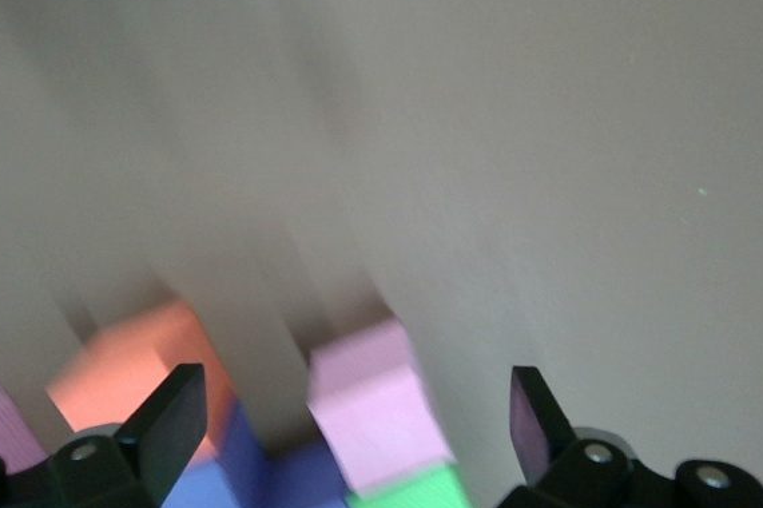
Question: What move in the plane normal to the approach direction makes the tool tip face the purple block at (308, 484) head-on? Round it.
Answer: left by 4 centimeters, down by 13 centimeters

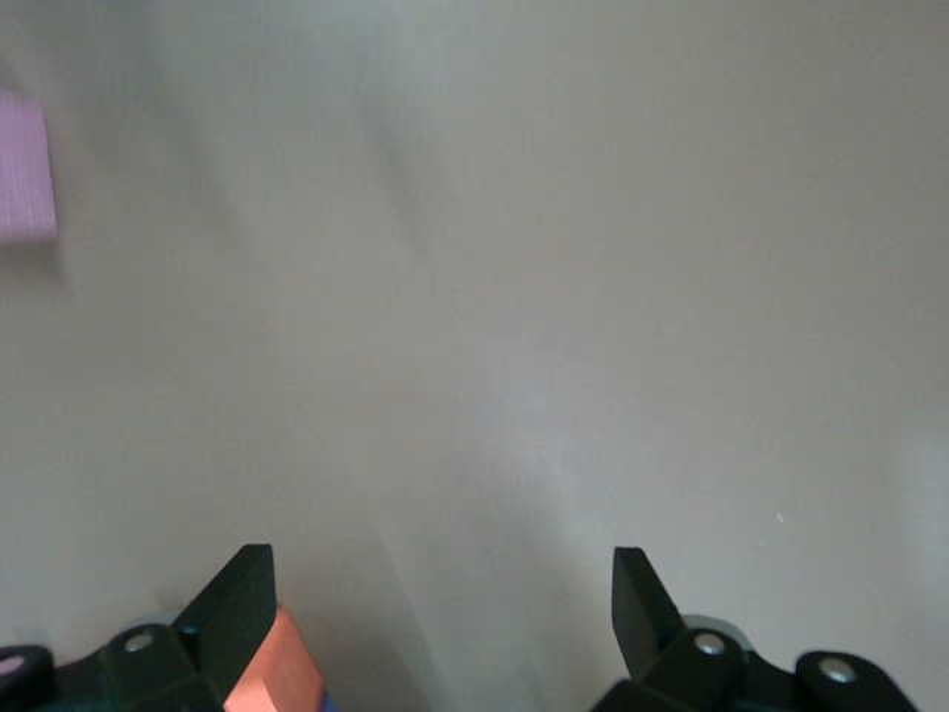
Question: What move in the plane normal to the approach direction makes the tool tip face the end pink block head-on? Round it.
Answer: left by 21 centimeters, up by 13 centimeters

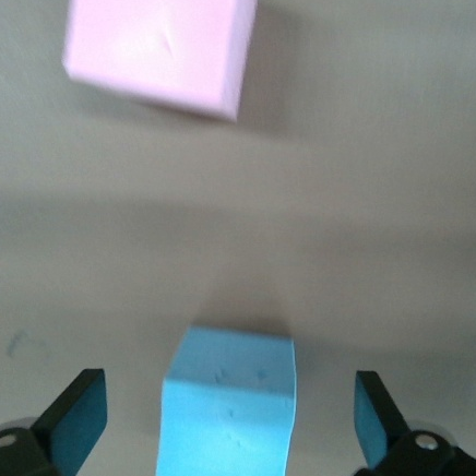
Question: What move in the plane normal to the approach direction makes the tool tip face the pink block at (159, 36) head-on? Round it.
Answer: left by 3 centimeters, up by 14 centimeters

